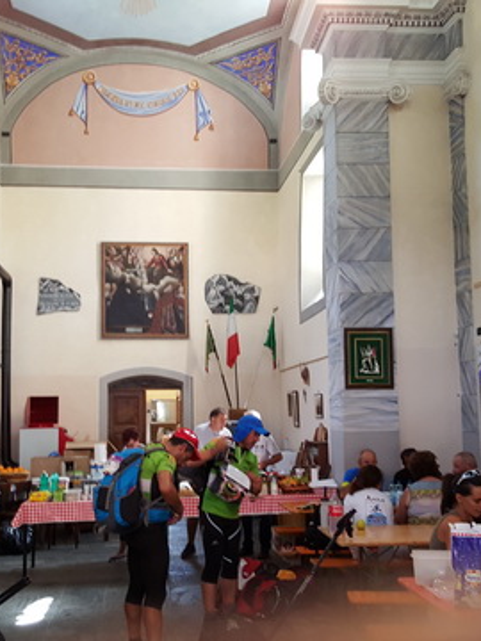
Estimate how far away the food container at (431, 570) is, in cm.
473.8
